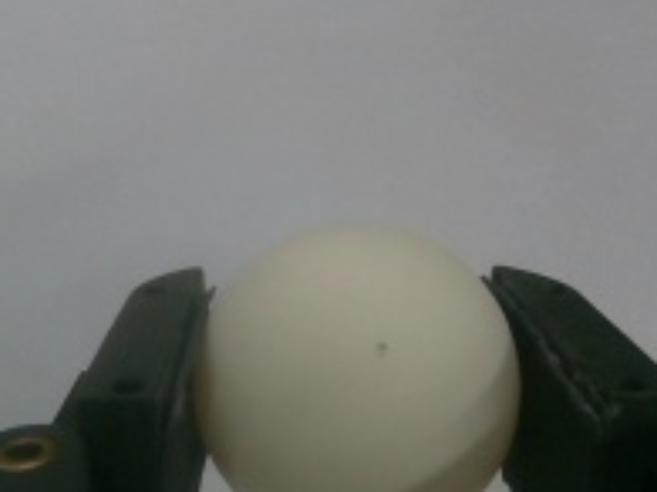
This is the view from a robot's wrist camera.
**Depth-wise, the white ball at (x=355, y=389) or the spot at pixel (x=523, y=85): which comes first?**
the white ball at (x=355, y=389)

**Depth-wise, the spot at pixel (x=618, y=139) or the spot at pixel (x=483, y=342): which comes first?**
the spot at pixel (x=483, y=342)

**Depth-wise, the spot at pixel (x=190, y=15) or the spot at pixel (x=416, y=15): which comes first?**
the spot at pixel (x=190, y=15)

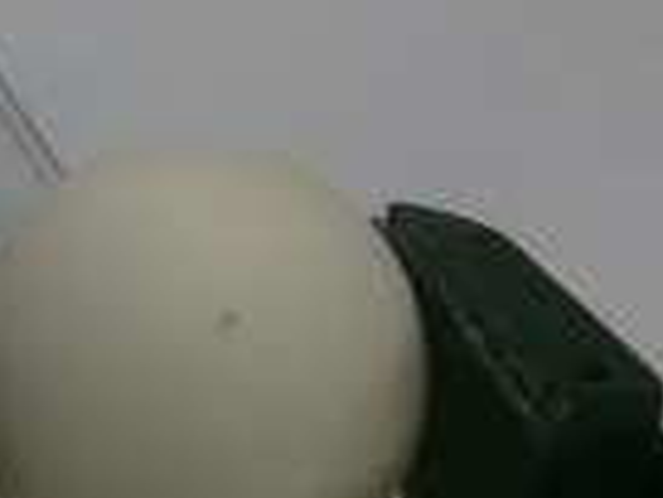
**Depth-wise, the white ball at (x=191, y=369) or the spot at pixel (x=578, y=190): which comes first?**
the white ball at (x=191, y=369)

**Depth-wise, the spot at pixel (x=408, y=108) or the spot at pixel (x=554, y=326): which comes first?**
the spot at pixel (x=554, y=326)

